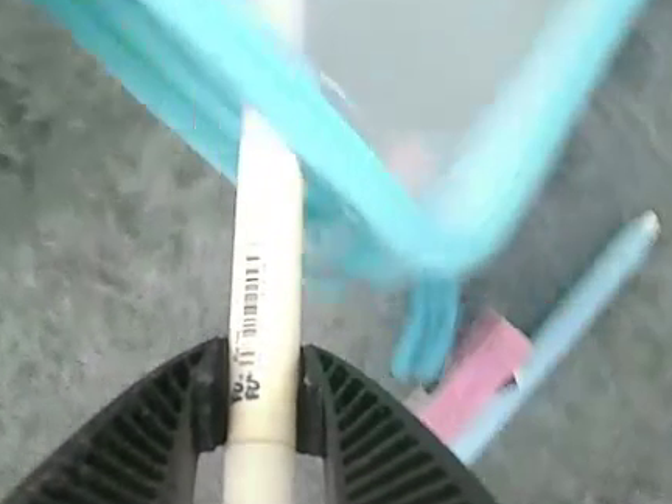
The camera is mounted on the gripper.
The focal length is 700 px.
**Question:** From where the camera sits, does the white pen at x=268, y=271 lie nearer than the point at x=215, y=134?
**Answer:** Yep.

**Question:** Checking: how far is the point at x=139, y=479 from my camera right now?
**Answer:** In camera coordinates, the point at x=139, y=479 has a depth of 9.3 cm.

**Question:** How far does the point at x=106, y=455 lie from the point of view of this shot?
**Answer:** The camera sees the point at x=106, y=455 at a depth of 9.5 cm.

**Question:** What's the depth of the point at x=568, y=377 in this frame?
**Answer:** Along the camera's viewing axis, the point at x=568, y=377 is 25.8 cm out.

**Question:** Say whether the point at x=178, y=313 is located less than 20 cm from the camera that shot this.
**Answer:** Nope.

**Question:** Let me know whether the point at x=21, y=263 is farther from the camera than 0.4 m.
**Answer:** Nope.

